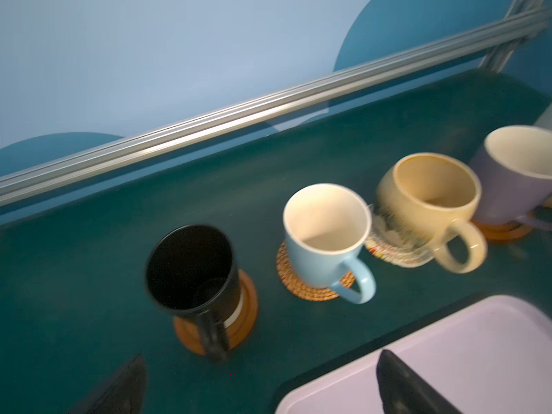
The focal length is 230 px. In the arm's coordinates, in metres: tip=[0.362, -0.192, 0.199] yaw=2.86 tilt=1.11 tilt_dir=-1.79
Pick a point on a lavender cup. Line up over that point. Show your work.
Lavender cup: pixel (528, 163)
Where the gripper would land: (278, 394)
Offset right in the image ≈ 0.328 m
Offset up in the image ≈ 0.219 m
Image right, in the arm's axes = (cos(yaw), sin(yaw)) = (cos(2.86), sin(2.86)) = (-0.961, 0.278)
Image up, in the arm's axes = (-sin(yaw), cos(yaw)) = (-0.278, -0.961)
Move = offset right × image right + offset up × image up = 0.328 × (-0.961, 0.278) + 0.219 × (-0.278, -0.961) = (-0.376, -0.119) m
Target = tip + move = (0.362, -0.192) + (-0.376, -0.119) = (-0.014, -0.311) m
Distance to move = √((-0.376)² + (-0.119)²) = 0.394 m
Lined up before the move (within 0.02 m)? 0.394 ≥ 0.02, so no
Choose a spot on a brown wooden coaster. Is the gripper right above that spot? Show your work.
Brown wooden coaster: pixel (302, 291)
Where the gripper would land: (278, 394)
Offset right in the image ≈ 0.037 m
Offset up in the image ≈ 0.102 m
Image right, in the arm's axes = (cos(yaw), sin(yaw)) = (cos(2.86), sin(2.86)) = (-0.961, 0.278)
Image up, in the arm's axes = (-sin(yaw), cos(yaw)) = (-0.278, -0.961)
Move = offset right × image right + offset up × image up = 0.037 × (-0.961, 0.278) + 0.102 × (-0.278, -0.961) = (-0.064, -0.088) m
Target = tip + move = (0.362, -0.192) + (-0.064, -0.088) = (0.298, -0.280) m
Distance to move = √((-0.064)² + (-0.088)²) = 0.109 m
Lined up (within 0.02 m)? 0.109 ≥ 0.02, so no
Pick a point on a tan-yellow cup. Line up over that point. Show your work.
Tan-yellow cup: pixel (429, 190)
Where the gripper would land: (278, 394)
Offset right in the image ≈ 0.210 m
Offset up in the image ≈ 0.200 m
Image right, in the arm's axes = (cos(yaw), sin(yaw)) = (cos(2.86), sin(2.86)) = (-0.961, 0.278)
Image up, in the arm's axes = (-sin(yaw), cos(yaw)) = (-0.278, -0.961)
Move = offset right × image right + offset up × image up = 0.210 × (-0.961, 0.278) + 0.200 × (-0.278, -0.961) = (-0.257, -0.134) m
Target = tip + move = (0.362, -0.192) + (-0.257, -0.134) = (0.105, -0.326) m
Distance to move = √((-0.257)² + (-0.134)²) = 0.290 m
Lined up before the move (within 0.02 m)? 0.290 ≥ 0.02, so no
